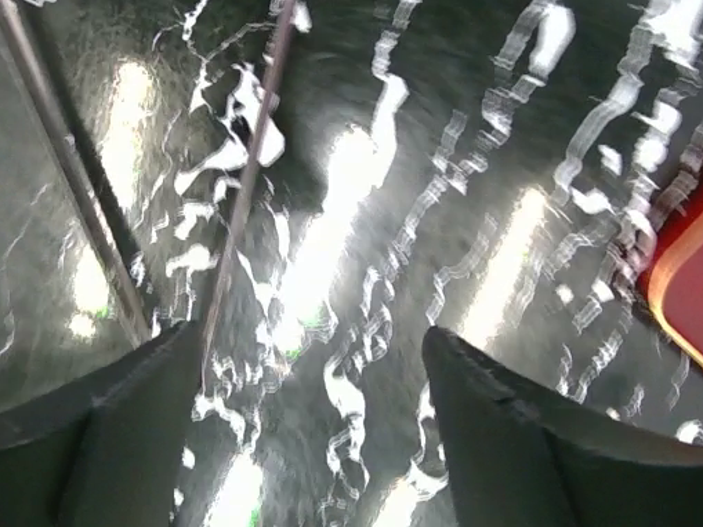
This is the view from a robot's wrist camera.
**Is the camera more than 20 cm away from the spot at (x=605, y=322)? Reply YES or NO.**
YES

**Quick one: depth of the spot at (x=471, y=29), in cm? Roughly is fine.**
I'd say 22 cm.

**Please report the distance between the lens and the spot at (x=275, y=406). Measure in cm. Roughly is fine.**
The depth is 27 cm.

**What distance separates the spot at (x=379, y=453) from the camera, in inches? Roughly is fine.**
The camera is 11 in from the spot at (x=379, y=453).

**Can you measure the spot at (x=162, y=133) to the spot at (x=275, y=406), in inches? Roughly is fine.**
Looks like 6 in.

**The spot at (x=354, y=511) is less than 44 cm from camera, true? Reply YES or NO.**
YES

